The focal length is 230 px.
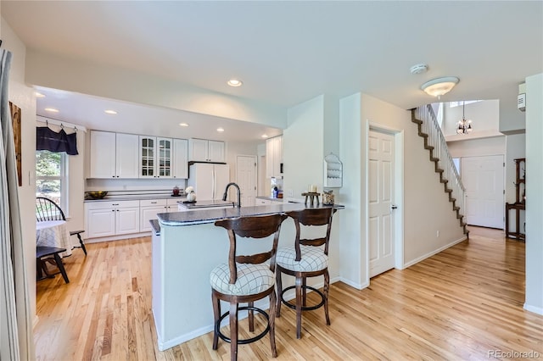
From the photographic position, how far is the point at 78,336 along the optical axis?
194 cm

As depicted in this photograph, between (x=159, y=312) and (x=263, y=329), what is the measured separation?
912 mm

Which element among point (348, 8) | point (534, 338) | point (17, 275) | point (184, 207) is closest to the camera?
point (17, 275)

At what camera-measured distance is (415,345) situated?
1868 millimetres

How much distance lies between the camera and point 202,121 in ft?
13.7

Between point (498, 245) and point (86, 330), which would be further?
point (498, 245)

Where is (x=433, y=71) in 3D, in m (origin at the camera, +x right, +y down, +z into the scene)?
(1.57, -1.05, 2.26)

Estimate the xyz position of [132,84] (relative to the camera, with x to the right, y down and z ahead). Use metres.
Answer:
(-1.37, -0.95, 2.31)

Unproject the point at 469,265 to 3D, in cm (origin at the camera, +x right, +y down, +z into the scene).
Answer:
(301, 130, 355)

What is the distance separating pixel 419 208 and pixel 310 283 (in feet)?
7.51

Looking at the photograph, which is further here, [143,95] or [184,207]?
[184,207]

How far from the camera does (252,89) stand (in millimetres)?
2711

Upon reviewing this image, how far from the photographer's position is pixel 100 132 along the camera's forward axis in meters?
4.89

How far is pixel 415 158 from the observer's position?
12.0 feet

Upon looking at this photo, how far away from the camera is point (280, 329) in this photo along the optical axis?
6.82ft

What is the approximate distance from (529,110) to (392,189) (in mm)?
1584

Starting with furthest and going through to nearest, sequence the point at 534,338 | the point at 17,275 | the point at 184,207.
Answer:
the point at 184,207
the point at 534,338
the point at 17,275

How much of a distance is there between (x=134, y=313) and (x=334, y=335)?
75.1 inches

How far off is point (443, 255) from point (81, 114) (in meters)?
6.48

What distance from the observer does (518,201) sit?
5.11 m

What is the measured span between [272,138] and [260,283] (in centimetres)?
381

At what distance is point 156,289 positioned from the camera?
2.09m
